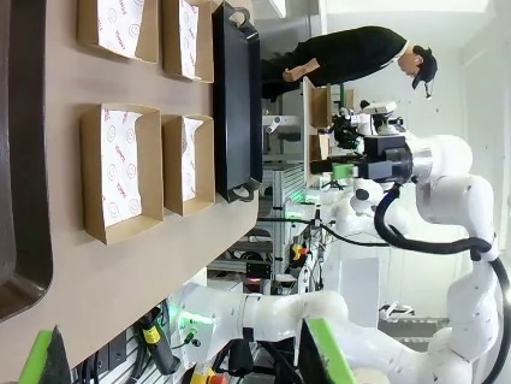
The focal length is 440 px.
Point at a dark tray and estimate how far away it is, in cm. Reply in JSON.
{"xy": [238, 113], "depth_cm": 92.1}
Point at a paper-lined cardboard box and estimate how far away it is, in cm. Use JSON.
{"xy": [118, 9], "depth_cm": 48.3}
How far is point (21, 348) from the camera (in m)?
0.35
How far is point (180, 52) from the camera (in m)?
0.60
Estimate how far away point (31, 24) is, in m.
0.33
